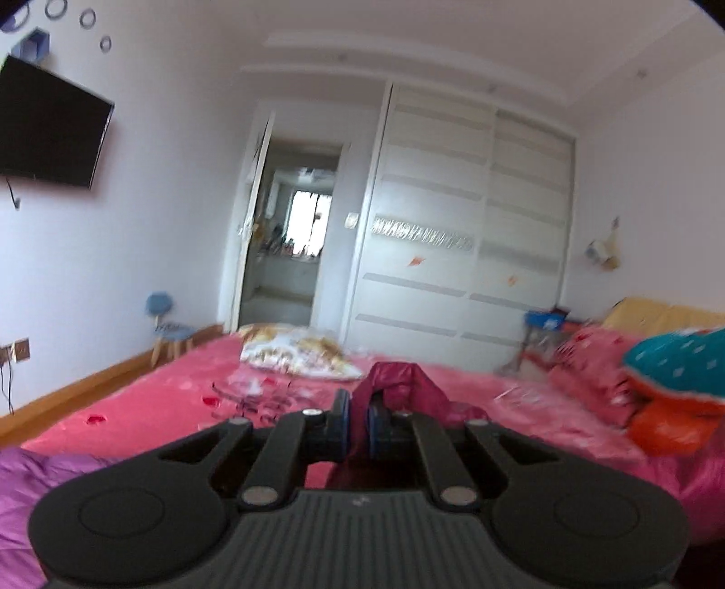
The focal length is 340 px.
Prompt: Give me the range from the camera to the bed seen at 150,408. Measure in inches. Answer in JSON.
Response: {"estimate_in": 22.5}

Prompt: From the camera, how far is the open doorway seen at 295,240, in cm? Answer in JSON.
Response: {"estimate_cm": 278.3}

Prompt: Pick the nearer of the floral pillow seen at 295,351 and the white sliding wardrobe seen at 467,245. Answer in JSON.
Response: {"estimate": "floral pillow"}

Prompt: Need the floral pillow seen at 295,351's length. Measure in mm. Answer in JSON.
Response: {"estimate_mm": 308}

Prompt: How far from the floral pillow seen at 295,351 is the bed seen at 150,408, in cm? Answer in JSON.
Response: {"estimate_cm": 44.7}

